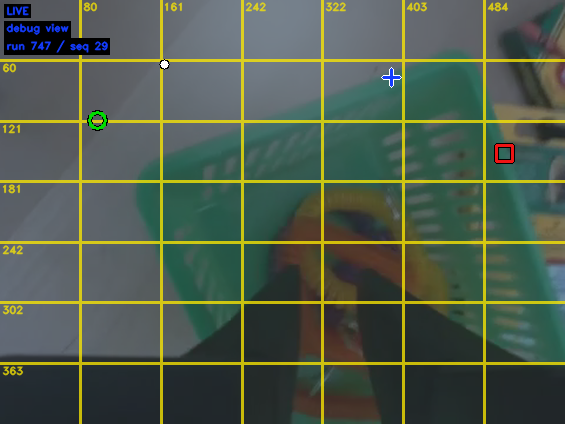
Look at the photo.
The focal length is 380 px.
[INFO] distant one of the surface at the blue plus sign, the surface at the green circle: the surface at the green circle
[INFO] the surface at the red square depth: 0.13 metres
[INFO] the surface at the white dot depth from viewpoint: 0.17 metres
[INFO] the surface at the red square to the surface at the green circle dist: 0.16 metres
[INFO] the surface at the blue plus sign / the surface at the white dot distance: 0.10 metres
